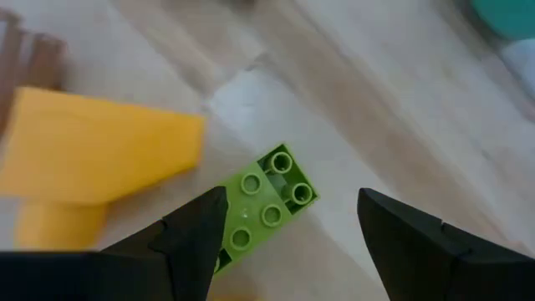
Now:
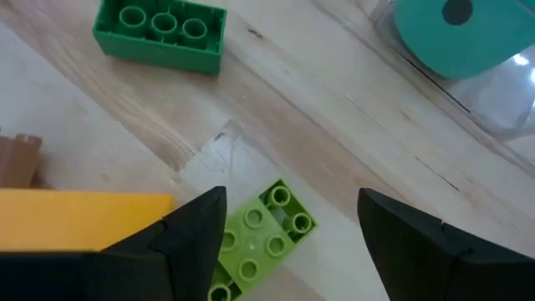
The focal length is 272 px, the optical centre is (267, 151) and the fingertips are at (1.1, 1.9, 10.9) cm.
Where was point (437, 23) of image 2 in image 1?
out of view
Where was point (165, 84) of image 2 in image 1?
[198, 3]
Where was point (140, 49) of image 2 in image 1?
out of view
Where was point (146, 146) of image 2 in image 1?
[173, 69]
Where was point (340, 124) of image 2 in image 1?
[380, 73]
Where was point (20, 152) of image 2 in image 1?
[41, 53]
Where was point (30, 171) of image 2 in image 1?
[53, 75]
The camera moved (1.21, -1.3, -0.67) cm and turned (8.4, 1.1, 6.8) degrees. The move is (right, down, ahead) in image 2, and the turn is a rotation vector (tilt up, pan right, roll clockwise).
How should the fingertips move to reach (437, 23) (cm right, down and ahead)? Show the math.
Match in image 1: out of view, so can't triangulate
Depth by eye: about 17.6 cm
Right of the camera: about 11.1 cm
Down from the camera: about -8.4 cm
From the fingertips = (right, down, depth) - fingertips = (11.1, -8.4, 17.6) - (1.1, 1.9, 10.9) = (10.0, -10.3, 6.7) cm
If I closed now, would that point be between the fingertips? no
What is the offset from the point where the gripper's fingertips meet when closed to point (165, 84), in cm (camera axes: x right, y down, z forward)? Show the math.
Match in image 1: (198, 3)
Lens distortion: small
With the camera's turn undone = (198, 3) rotated by (-8.4, -1.1, -6.8) degrees = (183, 59)
Disparity in y = 59 - 84 = -25 px
Pixels from centre = 59 - 151 = -92 px
Depth = (focal length * move down - pixels from centre * move ahead) / disparity = (272 * (-1.3) - (-92) * (-0.67)) / (-25) = (-353.6 - 61.64) / (-25) = -415.24 / (-25) = 16.6 cm
Right of the camera = (x - centre x) * depth / focal length = (165 - 267) * 16.6 / 272 = -6.2 cm
Down from the camera = (y - centre y) * depth / focal length = (84 - 151) * 16.6 / 272 = -4.1 cm
From the fingertips = (right, down, depth) - fingertips = (-6.2, -4.1, 16.6) - (1.1, 1.9, 10.9) = (-7.3, -6.0, 5.7) cm
If I closed now, would that point be between the fingertips? no
